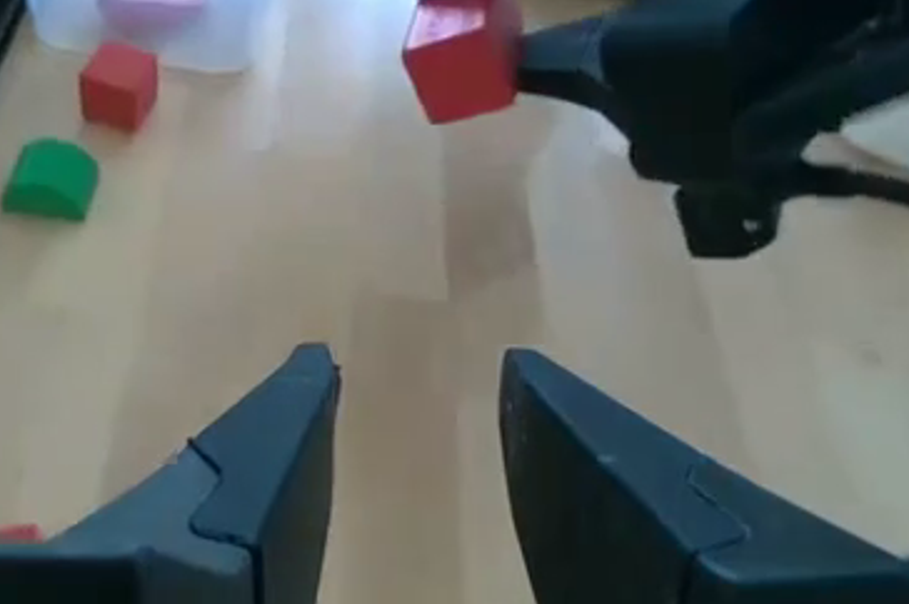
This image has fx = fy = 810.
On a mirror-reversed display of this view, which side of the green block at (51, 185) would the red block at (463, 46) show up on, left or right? left
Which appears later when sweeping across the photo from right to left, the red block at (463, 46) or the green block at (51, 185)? the green block
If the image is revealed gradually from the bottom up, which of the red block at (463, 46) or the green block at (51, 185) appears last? the red block
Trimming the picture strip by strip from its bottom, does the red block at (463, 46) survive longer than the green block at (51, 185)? yes
